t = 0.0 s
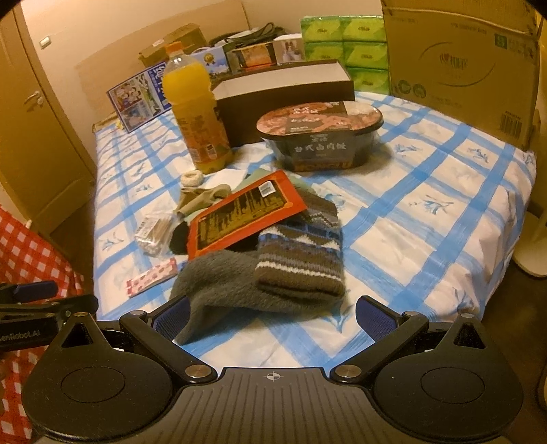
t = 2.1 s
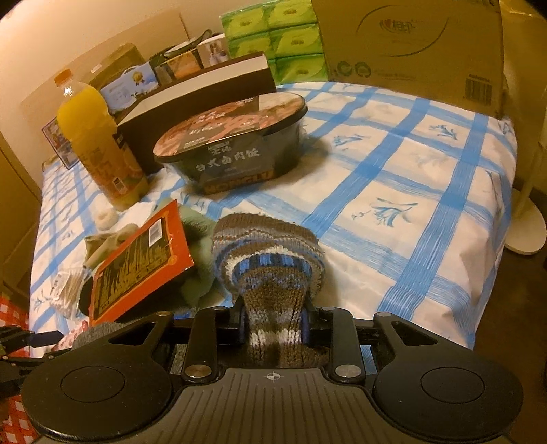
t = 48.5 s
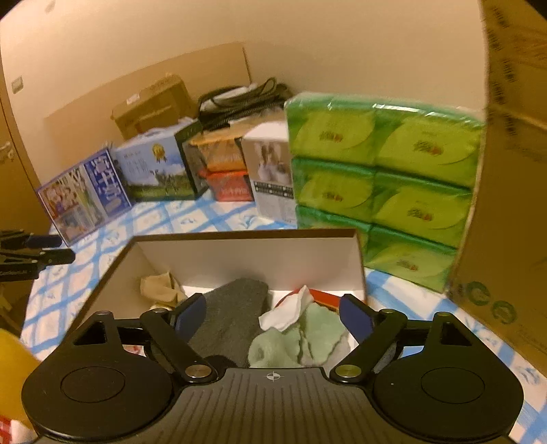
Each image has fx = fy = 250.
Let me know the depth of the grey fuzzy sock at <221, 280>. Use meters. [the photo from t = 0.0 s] 0.249 metres
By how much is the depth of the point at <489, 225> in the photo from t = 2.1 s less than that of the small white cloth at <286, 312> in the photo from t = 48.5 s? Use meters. 0.098 metres
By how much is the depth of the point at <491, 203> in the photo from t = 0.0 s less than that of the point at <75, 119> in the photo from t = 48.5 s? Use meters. 0.753 metres
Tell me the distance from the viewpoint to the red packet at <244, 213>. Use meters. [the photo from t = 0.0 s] 0.317 metres
